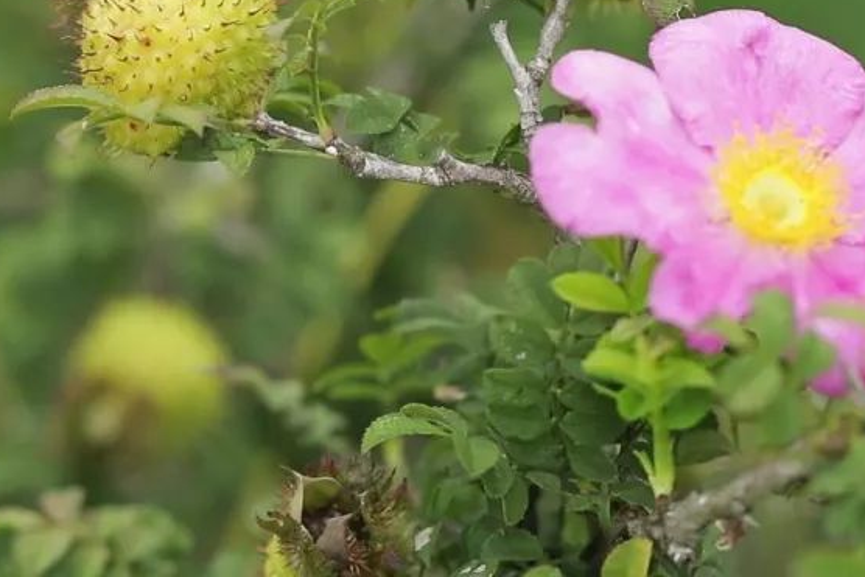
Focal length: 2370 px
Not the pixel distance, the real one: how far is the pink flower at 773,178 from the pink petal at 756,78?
1.6 cm

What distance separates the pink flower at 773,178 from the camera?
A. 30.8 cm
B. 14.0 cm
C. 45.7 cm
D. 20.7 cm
A.

